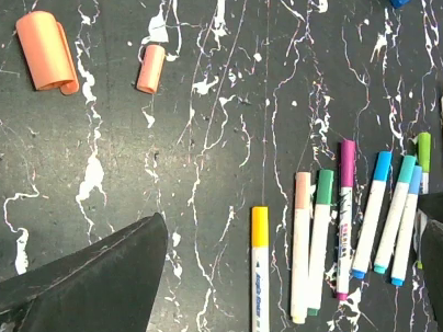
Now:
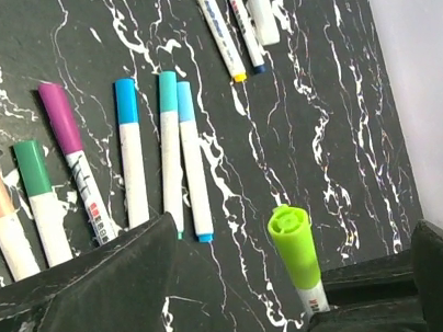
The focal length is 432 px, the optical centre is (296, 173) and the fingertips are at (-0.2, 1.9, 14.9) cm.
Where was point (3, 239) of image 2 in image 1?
[298, 222]
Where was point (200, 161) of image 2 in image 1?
[411, 225]
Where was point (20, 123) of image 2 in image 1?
[326, 158]
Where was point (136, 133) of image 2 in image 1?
[382, 188]
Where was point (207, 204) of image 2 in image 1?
[406, 259]
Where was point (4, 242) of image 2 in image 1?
[298, 224]
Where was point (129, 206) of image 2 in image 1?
[360, 236]
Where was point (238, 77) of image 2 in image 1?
out of view
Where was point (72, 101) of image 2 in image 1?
[354, 155]
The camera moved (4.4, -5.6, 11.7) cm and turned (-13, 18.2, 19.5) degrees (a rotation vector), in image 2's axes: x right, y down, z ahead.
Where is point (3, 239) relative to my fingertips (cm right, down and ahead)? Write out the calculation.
Same point in image 1: (298, 222)
Lens distortion: small
With the camera's turn undone = (298, 222) rotated by (13, -18.2, -19.5) degrees = (159, 145)
Shift in x = 159 − 3 = 156 px
Pixels from centre = 159 − 296 = -137 px
Depth = (focal length × move right − pixels from centre × move ahead) / shift = (432 × 4.4 − (-137) × 11.7) / 156 = (1900.8 − (-1602.9)) / 156 = 3503.7 / 156 = 22.5 cm
Right of the camera ≈ -15.5 cm
Down from the camera ≈ 3.5 cm
Offset = (right, down, depth) − fingertips = (-15.5, 3.5, 22.5) − (-0.2, 1.9, 14.9) = (-15.3, 1.6, 7.6) cm
Between the fingers? no
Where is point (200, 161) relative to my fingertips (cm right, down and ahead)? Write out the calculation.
Same point in image 1: (411, 225)
Lens distortion: small
With the camera's turn undone = (411, 225) rotated by (13, -18.2, -19.5) degrees = (267, 110)
Shift in x = 267 − 200 = 67 px
Pixels from centre = 267 − 296 = -29 px
Depth = (focal length × move right − pixels from centre × move ahead) / shift = (432 × 4.4 − (-29) × 11.7) / 67 = (1900.8 − (-339.3)) / 67 = 2240.1 / 67 = 33.4 cm
Right of the camera = (x − centre x) × depth / focal length = (200 − 296) × 33.4 / 432 = -7.4 cm
Down from the camera = (y − centre y) × depth / focal length = (161 − 173) × 33.4 / 432 = -0.9 cm
Offset = (right, down, depth) − fingertips = (-7.4, -0.9, 33.4) − (-0.2, 1.9, 14.9) = (-7.2, -2.8, 18.5) cm
Between the fingers? no
